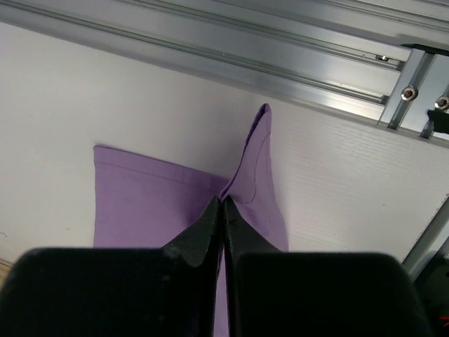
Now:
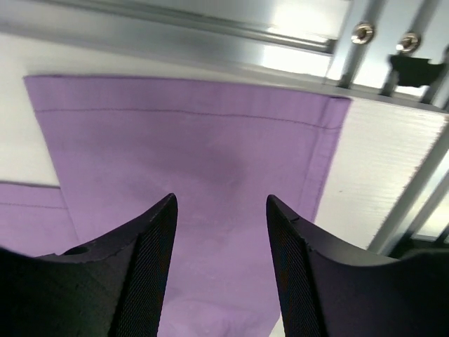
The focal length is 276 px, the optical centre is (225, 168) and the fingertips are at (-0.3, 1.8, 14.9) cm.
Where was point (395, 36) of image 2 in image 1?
[433, 98]
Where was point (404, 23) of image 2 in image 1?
[440, 90]
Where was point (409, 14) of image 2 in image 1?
[443, 84]
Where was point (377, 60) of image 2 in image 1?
[418, 112]
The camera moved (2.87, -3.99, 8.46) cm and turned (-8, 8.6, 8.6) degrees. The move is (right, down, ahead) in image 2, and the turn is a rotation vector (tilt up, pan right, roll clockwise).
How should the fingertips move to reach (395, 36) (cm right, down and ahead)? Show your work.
Same point in image 1: (433, 98)
Lens distortion: small, but the shift is too small to rely on once the turn is undone
Estimated depth ≈ 16.2 cm
Right of the camera = (x − centre x) × depth / focal length = (395 − 225) × 16.2 / 276 = 10.0 cm
Down from the camera = (y − centre y) × depth / focal length = (36 − 168) × 16.2 / 276 = -7.7 cm
From the fingertips = (right, down, depth) − fingertips = (10.0, -7.7, 16.2) − (-0.3, 1.8, 14.9) = (10.3, -9.5, 1.3) cm
Between the fingers? no
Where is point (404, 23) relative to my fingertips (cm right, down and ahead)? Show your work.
Same point in image 1: (440, 90)
Lens distortion: small
Without the rotation = (440, 90) rotated by (8, -8.6, -8.6) degrees = (374, 29)
Parallax in x = 374 − 404 = -30 px
Pixels from centre = 374 − 225 = 149 px
Depth = (focal length × move right − pixels from centre × move ahead) / parallax = (276 × 2.87 − 149 × 8.46) / (-30) = (792.12 − 1260.54) / (-30) = -468.42 / (-30) = 15.6 cm
Right of the camera ≈ 10.3 cm
Down from the camera ≈ -8.3 cm
From the fingertips = (right, down, depth) − fingertips = (10.3, -8.3, 15.6) − (-0.3, 1.8, 14.9) = (10.6, -10.1, 0.7) cm
Between the fingers? no
